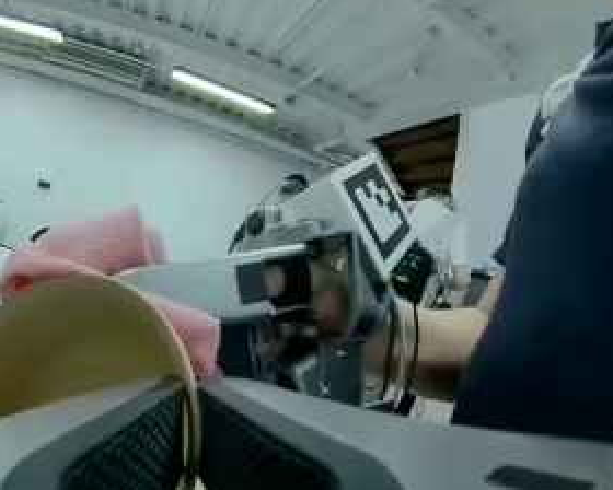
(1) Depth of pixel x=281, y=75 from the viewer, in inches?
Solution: 130.9 in.
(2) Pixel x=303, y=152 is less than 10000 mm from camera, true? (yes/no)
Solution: Yes.
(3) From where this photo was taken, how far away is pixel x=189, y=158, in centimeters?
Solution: 436.8 cm.
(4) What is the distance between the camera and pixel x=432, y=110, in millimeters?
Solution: 3152 mm.
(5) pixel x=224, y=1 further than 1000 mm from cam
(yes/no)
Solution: Yes.
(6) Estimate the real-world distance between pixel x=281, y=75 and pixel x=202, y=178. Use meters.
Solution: 1.912 m.
